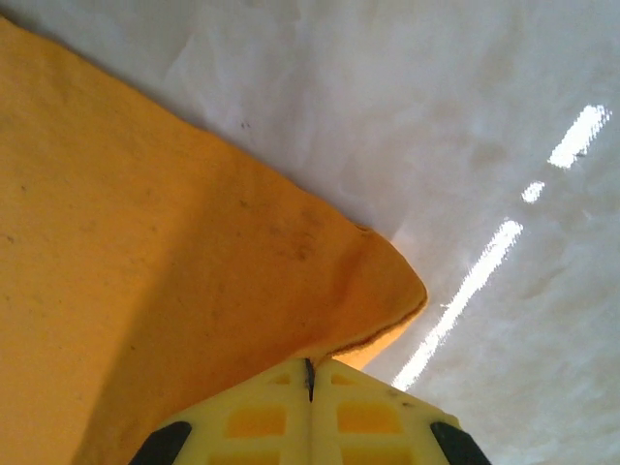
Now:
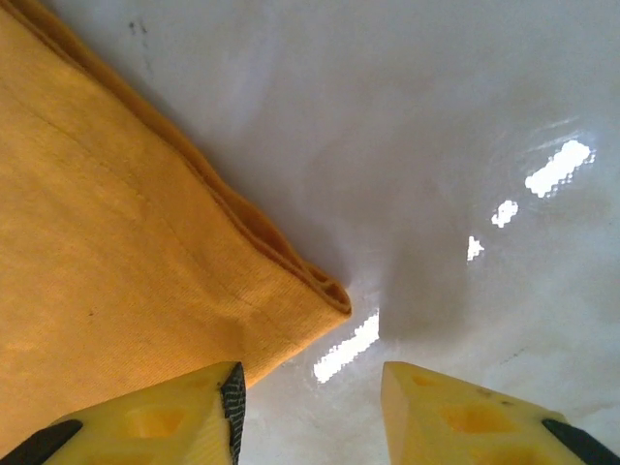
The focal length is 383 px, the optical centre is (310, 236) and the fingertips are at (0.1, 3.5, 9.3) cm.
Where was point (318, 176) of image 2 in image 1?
[347, 175]
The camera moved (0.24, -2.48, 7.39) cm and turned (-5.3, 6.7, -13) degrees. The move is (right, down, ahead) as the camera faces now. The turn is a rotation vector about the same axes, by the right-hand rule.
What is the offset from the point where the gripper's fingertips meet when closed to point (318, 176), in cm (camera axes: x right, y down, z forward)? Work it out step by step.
Match in image 1: (347, 175)
Lens distortion: small
Without the rotation = (347, 175) rotated by (5.3, -6.7, 13) degrees = (320, 144)
Shift in y = 144 - 176 = -32 px
Pixels from centre = 144 - 236 = -92 px
Depth = (focal length × move down - pixels from centre × move ahead) / shift = (383 × (-2.48) - (-92) × 7.39) / (-32) = (-949.84 - (-679.88)) / (-32) = -269.96 / (-32) = 8.4 cm
Right of the camera = (x - centre x) × depth / focal length = (318 - 310) × 8.4 / 383 = 0.2 cm
Down from the camera = (y - centre y) × depth / focal length = (176 - 236) × 8.4 / 383 = -1.3 cm
Offset = (right, down, depth) - fingertips = (0.2, -1.3, 8.4) - (0.1, 3.5, 9.3) = (0.1, -4.8, -0.9) cm
Would the fingertips close on that exact spot? no
